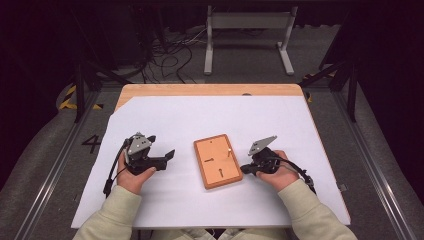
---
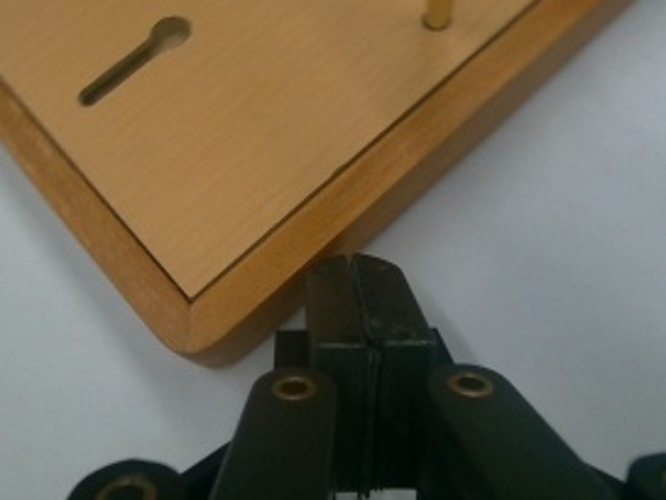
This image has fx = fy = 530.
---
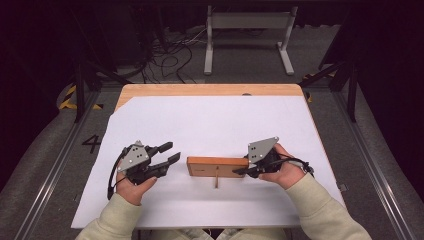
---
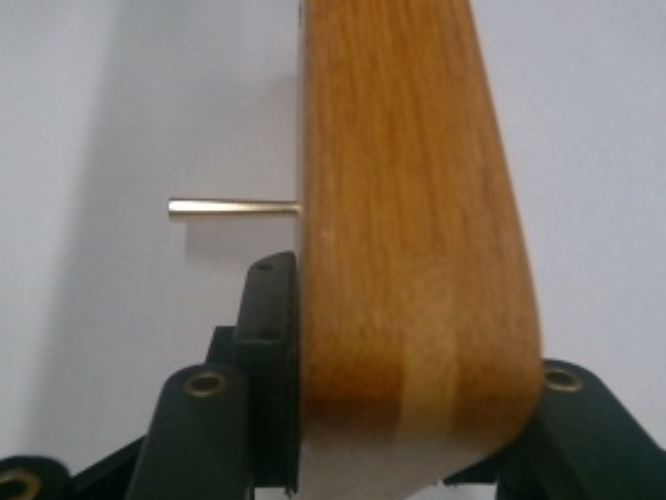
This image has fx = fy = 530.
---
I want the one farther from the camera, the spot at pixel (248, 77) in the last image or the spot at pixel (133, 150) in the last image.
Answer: spot at pixel (248, 77) in the last image
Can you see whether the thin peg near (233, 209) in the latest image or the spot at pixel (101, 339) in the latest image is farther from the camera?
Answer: thin peg near (233, 209) in the latest image
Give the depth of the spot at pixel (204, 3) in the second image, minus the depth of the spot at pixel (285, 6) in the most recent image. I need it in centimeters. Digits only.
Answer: -12.3
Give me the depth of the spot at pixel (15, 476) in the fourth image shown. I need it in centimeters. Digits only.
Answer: 5.9
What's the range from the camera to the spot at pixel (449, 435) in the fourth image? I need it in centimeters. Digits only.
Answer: 6.2
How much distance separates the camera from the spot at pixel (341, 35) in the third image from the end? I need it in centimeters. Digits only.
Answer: 11.5
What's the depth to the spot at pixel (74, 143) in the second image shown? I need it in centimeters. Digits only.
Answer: 11.0
